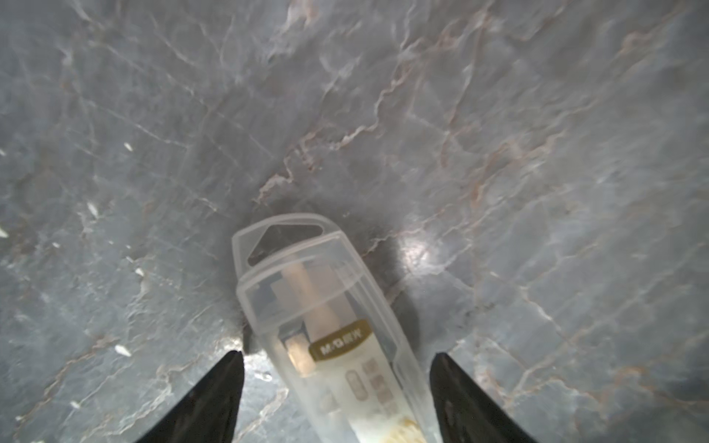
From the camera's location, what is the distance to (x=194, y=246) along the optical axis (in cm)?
9.1

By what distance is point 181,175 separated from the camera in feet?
0.279

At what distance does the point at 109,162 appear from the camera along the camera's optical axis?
0.271ft

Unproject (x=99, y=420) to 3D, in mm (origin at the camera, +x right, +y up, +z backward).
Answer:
(-102, -79, -105)

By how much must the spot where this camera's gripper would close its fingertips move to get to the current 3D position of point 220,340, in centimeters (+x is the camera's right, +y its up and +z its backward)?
(-4.7, 0.6, -0.6)

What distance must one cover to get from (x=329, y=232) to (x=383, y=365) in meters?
0.047

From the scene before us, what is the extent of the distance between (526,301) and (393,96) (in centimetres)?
9.7

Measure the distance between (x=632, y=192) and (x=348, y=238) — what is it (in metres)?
0.114

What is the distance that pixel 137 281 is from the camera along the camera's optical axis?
0.303 ft

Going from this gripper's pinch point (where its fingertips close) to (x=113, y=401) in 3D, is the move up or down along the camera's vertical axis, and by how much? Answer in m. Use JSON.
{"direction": "down", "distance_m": 0.020}

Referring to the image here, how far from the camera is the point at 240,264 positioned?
9.3cm

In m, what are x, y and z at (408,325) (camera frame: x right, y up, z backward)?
(0.029, -0.041, -0.104)

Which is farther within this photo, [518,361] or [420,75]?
[518,361]

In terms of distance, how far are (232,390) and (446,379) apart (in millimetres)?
66

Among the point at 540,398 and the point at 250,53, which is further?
the point at 540,398

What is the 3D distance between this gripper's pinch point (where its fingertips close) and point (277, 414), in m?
0.043

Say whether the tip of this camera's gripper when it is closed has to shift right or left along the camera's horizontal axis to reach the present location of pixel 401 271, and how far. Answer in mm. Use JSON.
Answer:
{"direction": "right", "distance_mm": 25}

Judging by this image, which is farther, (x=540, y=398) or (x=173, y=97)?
(x=540, y=398)

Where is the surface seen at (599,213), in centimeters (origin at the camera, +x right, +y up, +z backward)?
(10.4, 0.3, -9.9)

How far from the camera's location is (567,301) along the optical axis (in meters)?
0.107

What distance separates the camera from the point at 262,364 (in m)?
0.102

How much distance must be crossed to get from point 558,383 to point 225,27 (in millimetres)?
193

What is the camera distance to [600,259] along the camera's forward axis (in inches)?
4.08

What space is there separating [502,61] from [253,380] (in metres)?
0.131

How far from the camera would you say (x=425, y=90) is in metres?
0.084
